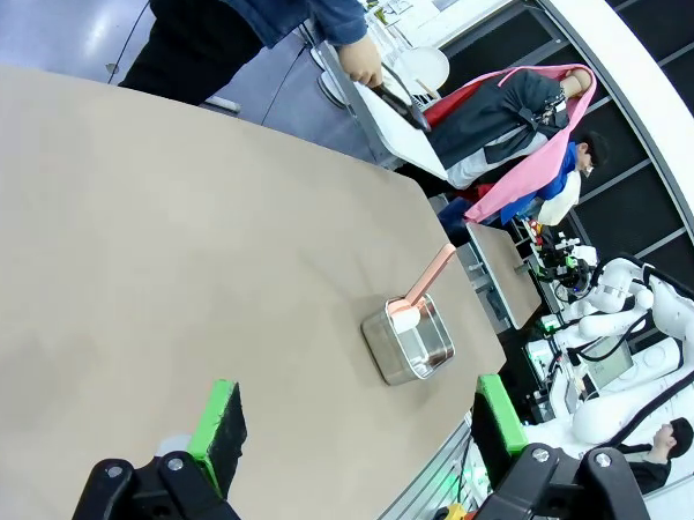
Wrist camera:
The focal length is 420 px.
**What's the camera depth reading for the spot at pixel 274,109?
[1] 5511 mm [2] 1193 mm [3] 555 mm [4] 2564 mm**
4

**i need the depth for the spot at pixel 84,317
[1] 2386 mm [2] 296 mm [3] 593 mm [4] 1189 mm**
2

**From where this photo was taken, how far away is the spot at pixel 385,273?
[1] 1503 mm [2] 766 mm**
2

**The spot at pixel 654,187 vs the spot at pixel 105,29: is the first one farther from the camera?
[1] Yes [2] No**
1

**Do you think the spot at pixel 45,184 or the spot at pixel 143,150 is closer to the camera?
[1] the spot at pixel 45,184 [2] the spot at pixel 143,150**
1

